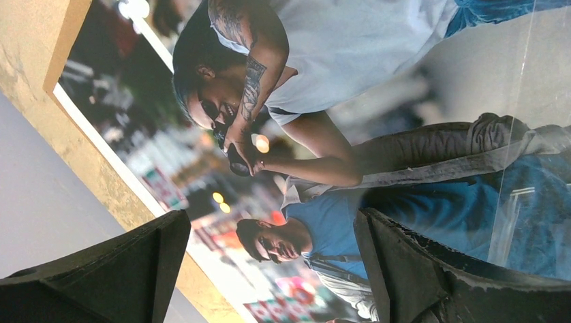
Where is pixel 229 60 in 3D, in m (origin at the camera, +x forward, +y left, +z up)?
(0.142, 0.027, 0.048)

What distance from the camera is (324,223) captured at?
168 mm

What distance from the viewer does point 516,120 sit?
101mm

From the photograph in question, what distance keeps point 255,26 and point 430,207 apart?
113 mm

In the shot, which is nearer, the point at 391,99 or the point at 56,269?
the point at 56,269

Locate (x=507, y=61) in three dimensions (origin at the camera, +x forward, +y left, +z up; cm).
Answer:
(9.4, -7.3, 3.3)

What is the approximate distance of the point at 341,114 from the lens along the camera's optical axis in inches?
5.10

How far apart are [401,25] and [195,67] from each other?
4.00 inches

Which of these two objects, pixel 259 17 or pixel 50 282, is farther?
pixel 259 17

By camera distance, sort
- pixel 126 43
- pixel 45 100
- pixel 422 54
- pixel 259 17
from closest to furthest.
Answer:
1. pixel 422 54
2. pixel 259 17
3. pixel 126 43
4. pixel 45 100

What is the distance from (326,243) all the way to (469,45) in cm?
12.4

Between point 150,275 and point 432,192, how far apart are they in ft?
0.39

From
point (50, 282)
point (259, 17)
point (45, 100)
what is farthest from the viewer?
point (45, 100)

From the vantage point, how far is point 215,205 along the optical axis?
0.21 meters

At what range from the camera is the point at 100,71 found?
0.623 ft

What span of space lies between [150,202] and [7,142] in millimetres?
181

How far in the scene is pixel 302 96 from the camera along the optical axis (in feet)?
0.44

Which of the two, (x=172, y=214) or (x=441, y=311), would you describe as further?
(x=172, y=214)

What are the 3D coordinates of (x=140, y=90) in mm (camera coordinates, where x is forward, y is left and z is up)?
(182, 90, 44)

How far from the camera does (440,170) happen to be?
0.399 ft

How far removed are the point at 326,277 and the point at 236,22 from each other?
0.16m

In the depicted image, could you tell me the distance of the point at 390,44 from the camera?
10.7 centimetres

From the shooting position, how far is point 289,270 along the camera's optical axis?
207 mm
